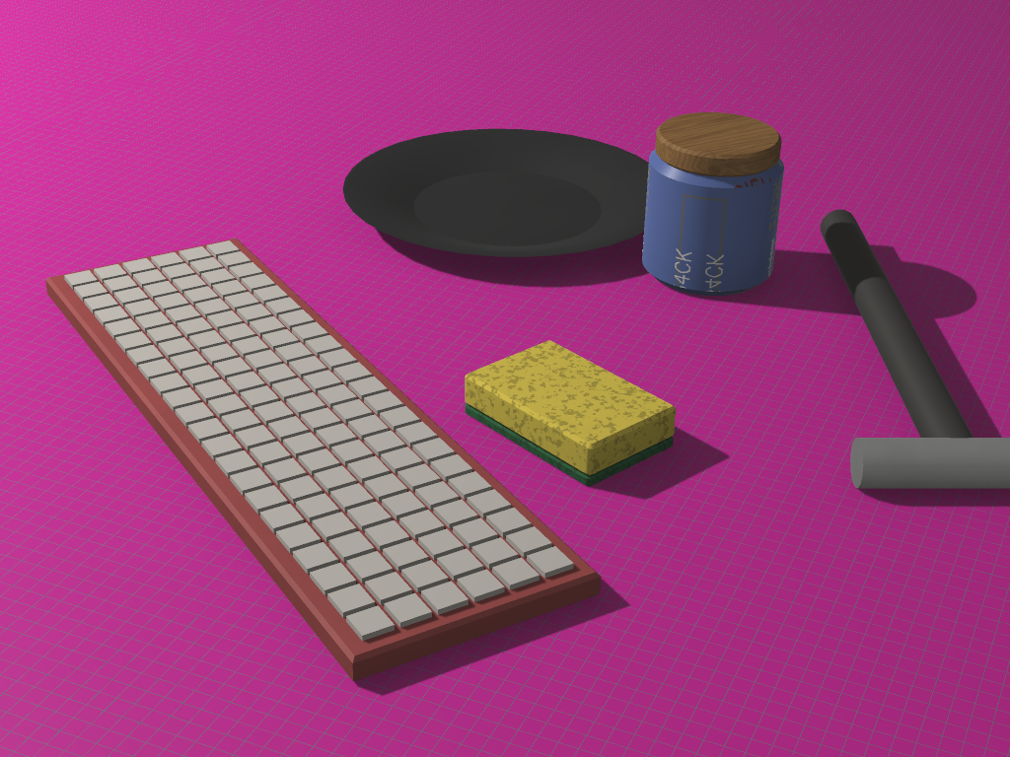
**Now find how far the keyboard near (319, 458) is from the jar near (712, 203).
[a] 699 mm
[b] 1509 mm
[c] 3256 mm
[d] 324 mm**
[d] 324 mm

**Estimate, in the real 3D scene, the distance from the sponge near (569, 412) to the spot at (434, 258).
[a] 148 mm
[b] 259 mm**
[b] 259 mm

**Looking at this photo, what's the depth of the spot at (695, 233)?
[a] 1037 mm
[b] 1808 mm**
[a] 1037 mm

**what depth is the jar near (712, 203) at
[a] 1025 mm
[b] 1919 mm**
[a] 1025 mm

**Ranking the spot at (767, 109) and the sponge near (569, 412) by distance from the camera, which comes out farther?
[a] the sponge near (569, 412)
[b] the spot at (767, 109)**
[b] the spot at (767, 109)

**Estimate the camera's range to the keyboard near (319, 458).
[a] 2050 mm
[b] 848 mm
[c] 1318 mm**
[b] 848 mm

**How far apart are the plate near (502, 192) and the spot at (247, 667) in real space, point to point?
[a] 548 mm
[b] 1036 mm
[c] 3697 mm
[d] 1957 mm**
[a] 548 mm

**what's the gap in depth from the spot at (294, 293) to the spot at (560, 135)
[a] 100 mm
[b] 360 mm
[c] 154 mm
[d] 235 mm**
[d] 235 mm

